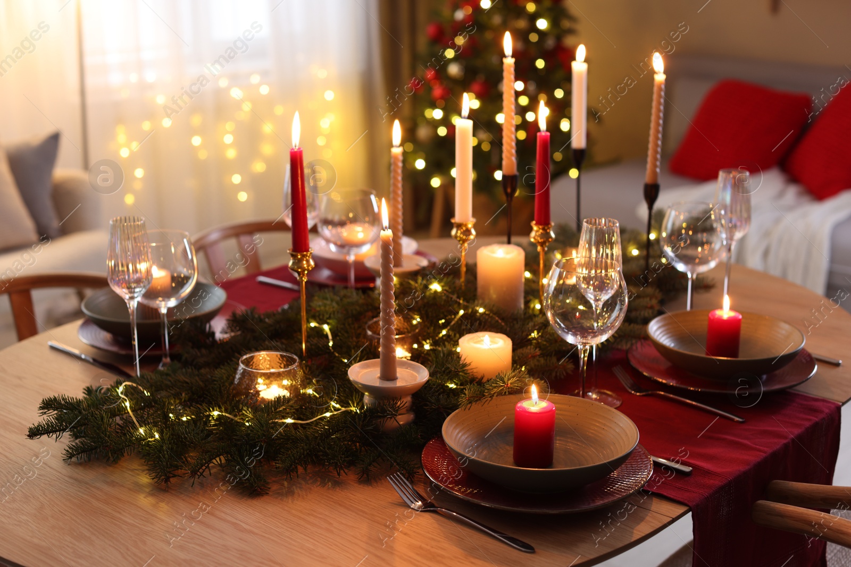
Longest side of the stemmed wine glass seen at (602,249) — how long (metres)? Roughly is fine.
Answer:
0.2
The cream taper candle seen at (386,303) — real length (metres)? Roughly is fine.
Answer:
0.2
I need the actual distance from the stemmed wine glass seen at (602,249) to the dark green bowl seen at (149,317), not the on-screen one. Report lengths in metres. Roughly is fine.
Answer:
0.6
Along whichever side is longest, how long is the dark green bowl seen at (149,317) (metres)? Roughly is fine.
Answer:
0.2
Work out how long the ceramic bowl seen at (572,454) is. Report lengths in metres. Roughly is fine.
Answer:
0.2
